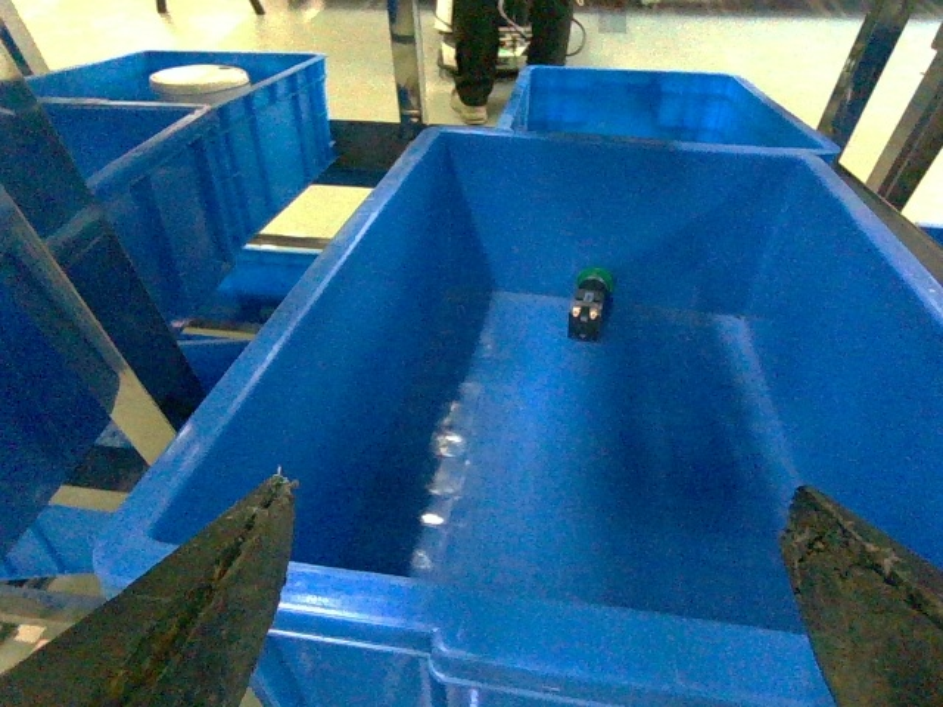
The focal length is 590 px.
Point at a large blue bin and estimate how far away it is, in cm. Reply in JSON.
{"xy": [679, 106], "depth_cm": 91.6}
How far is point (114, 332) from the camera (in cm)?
30.6
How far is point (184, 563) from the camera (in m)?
0.08
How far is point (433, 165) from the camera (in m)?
0.53
